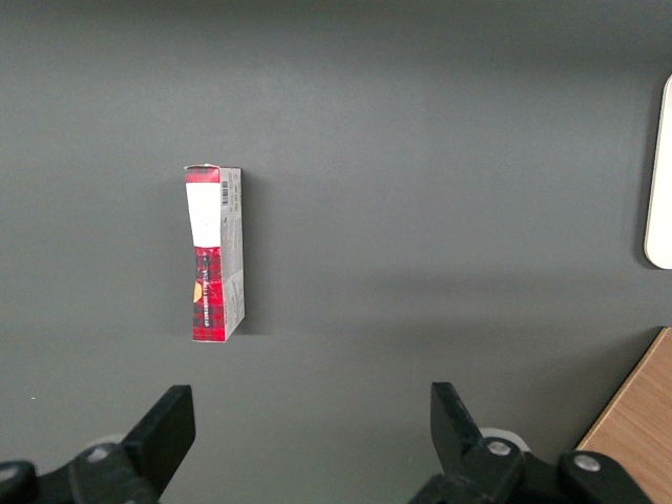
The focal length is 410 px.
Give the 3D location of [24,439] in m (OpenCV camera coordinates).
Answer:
(-0.463, 0.268, 0.599)

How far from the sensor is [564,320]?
56.5 centimetres

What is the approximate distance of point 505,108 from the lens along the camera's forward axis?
50.6 centimetres

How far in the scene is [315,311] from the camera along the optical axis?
56.2 cm

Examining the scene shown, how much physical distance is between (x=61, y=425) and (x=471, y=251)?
0.64m

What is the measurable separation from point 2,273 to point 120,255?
12.4cm

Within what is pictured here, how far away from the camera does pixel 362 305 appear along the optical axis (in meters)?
0.56

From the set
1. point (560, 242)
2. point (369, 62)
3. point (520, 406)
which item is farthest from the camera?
point (520, 406)

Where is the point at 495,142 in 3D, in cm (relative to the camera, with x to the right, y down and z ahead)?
(19.8, -14.6, 51.5)

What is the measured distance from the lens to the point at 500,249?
54.4 cm

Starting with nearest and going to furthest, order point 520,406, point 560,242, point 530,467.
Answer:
point 530,467
point 560,242
point 520,406

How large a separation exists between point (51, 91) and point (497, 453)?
24.40 inches

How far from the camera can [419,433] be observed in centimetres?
61.8

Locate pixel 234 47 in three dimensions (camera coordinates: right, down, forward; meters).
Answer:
(-0.127, -0.256, 0.494)

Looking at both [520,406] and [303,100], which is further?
[520,406]

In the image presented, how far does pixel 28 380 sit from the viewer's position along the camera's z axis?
22.83 inches

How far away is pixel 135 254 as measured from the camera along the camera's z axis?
0.54 metres

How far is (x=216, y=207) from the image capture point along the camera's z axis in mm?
440

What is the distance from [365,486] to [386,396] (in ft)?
0.51

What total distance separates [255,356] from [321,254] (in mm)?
175

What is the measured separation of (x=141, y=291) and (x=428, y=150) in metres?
0.43

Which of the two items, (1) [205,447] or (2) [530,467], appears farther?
(1) [205,447]

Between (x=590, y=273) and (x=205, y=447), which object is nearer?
(x=590, y=273)
